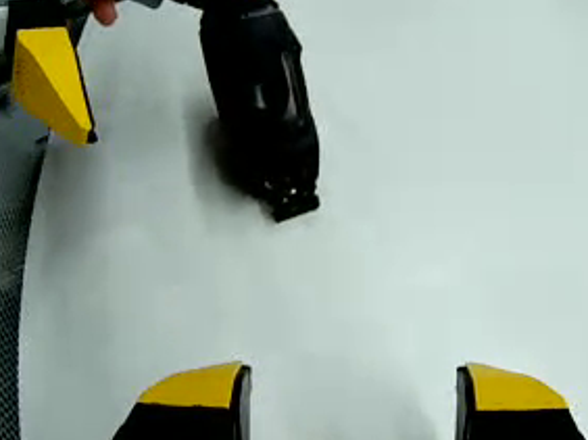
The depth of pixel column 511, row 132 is 221 mm.
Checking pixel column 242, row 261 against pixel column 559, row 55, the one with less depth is pixel column 242, row 261.
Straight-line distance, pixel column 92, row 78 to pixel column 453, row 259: 325 mm.
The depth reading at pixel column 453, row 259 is 184 mm.
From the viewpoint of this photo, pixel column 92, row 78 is 345 mm away.
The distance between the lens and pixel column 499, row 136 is 221 mm.
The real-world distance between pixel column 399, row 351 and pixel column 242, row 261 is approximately 81 mm.
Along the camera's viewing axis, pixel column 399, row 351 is 165 mm out.
